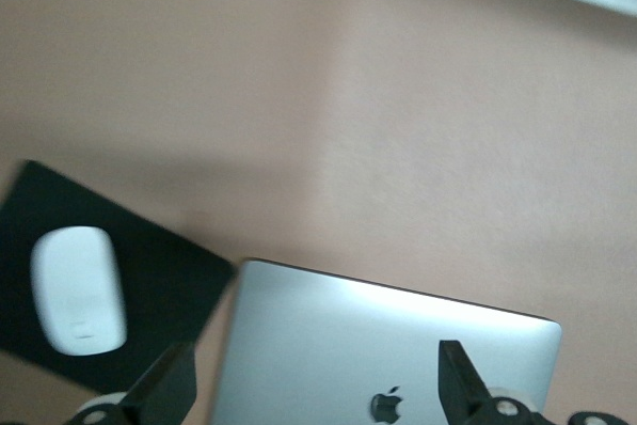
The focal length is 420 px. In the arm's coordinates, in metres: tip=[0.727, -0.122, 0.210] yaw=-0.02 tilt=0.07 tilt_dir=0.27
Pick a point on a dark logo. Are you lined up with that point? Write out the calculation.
Dark logo: at (386, 405)
Spot straight below the gripper: (318, 246)
Gap right in the picture ≈ 0.059 m
Gap up in the picture ≈ -0.150 m
Picture right, in the arm's axes = (cos(yaw), sin(yaw)) = (cos(-0.02), sin(-0.02)) = (1.000, -0.020)
Picture up, in the arm's axes = (-sin(yaw), cos(yaw)) = (0.020, 1.000)
Move = gap right * picture right + gap up * picture up = 0.059 * (1.000, -0.020) + (-0.150) * (0.020, 1.000) = (0.056, -0.151) m
Goal = tip + move = (0.727, -0.122) + (0.056, -0.151) = (0.783, -0.273) m
Length of the move = sqrt(0.056^2 + (-0.151)^2) = 0.161 m
Lined up (within 0.02 m)? 0.161 >= 0.02, so no
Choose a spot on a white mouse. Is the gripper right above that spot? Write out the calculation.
White mouse: at (77, 290)
Spot straight below the gripper: (318, 246)
Gap right in the picture ≈ -0.201 m
Gap up in the picture ≈ -0.027 m
Picture right, in the arm's axes = (cos(yaw), sin(yaw)) = (cos(-0.02), sin(-0.02)) = (1.000, -0.020)
Picture up, in the arm's axes = (-sin(yaw), cos(yaw)) = (0.020, 1.000)
Move = gap right * picture right + gap up * picture up = -0.201 * (1.000, -0.020) + (-0.027) * (0.020, 1.000) = (-0.202, -0.023) m
Goal = tip + move = (0.727, -0.122) + (-0.202, -0.023) = (0.525, -0.145) m
Length of the move = sqrt((-0.202)^2 + (-0.023)^2) = 0.203 m
Lined up (within 0.02 m)? 0.203 >= 0.02, so no
